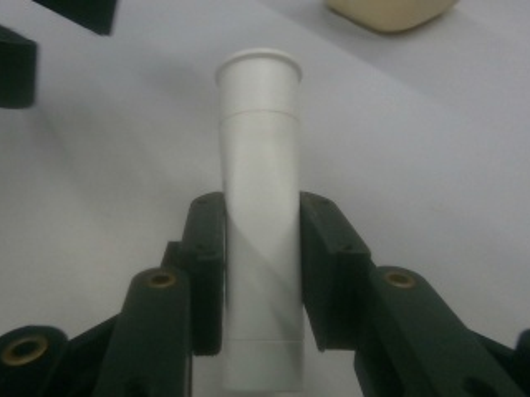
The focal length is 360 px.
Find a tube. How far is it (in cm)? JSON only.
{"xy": [259, 124], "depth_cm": 8.7}
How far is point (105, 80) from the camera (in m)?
0.24
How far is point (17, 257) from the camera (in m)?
0.16
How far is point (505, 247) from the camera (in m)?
0.15
